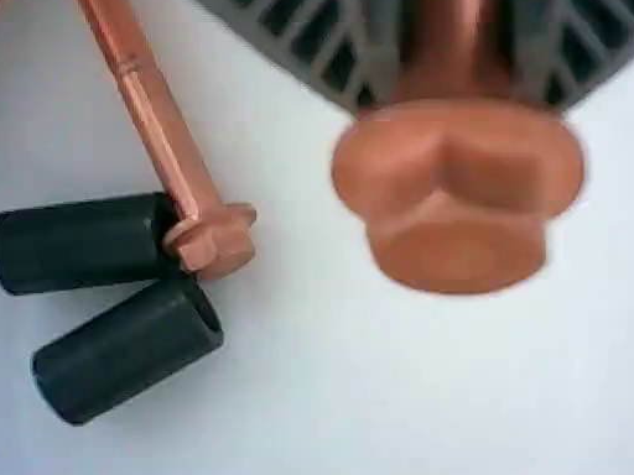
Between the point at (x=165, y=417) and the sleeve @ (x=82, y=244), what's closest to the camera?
The sleeve @ (x=82, y=244).

